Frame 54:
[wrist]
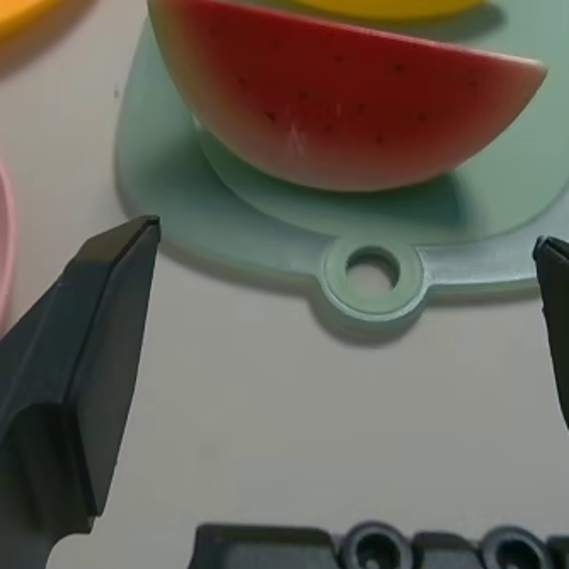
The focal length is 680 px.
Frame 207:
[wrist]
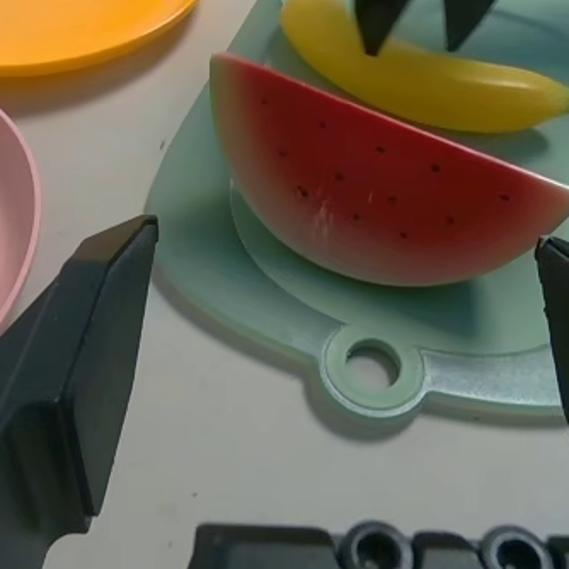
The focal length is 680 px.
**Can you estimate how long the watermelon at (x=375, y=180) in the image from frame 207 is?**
About 10.1 cm

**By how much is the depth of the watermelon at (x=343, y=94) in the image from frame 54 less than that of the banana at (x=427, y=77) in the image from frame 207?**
7.0 cm

